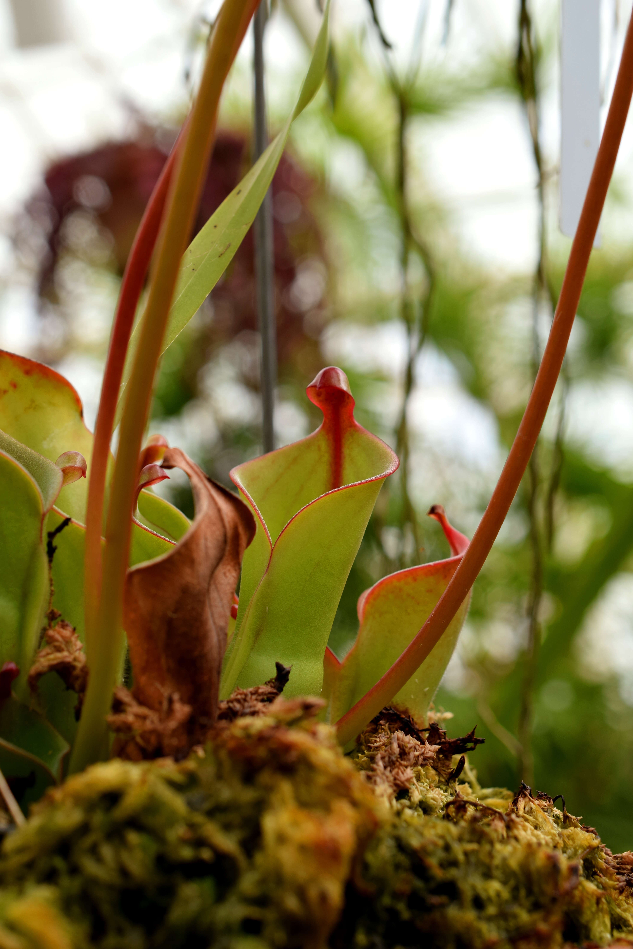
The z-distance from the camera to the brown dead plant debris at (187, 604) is 225 mm.
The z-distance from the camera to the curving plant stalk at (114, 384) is 231 mm.
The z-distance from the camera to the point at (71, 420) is 304 mm.
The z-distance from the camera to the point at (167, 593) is 221 mm.
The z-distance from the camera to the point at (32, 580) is 250 mm.
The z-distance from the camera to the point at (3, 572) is 249 mm.
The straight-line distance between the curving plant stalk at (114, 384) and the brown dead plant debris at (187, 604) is 63 mm.
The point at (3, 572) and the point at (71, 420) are 73 mm apart.
